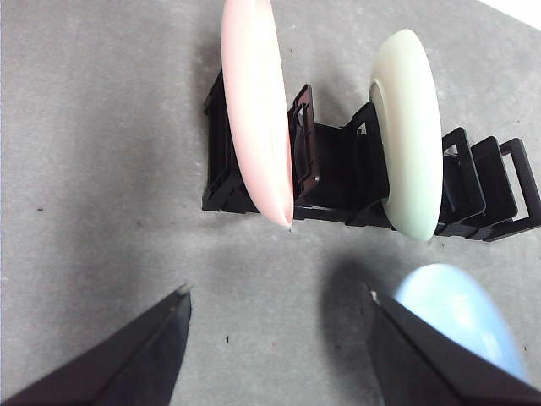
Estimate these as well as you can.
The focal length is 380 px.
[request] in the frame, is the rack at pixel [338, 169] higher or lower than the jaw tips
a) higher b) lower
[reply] a)
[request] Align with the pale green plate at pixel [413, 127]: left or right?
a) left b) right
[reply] b)
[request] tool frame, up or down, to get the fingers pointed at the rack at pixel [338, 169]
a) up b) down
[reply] b)
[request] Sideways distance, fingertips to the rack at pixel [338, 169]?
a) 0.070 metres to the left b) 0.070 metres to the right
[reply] b)
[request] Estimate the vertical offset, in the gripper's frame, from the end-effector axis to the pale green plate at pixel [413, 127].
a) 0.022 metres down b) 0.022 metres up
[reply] b)
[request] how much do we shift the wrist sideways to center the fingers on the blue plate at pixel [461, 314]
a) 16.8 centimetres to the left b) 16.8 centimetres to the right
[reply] b)
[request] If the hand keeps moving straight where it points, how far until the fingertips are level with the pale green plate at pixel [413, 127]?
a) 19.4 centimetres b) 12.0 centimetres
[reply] a)
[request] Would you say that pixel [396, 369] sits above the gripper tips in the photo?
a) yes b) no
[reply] b)
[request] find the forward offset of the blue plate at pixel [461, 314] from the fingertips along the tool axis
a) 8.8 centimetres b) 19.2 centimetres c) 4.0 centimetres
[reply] b)
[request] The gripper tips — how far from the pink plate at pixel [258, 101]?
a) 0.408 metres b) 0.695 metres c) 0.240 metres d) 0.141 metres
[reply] d)
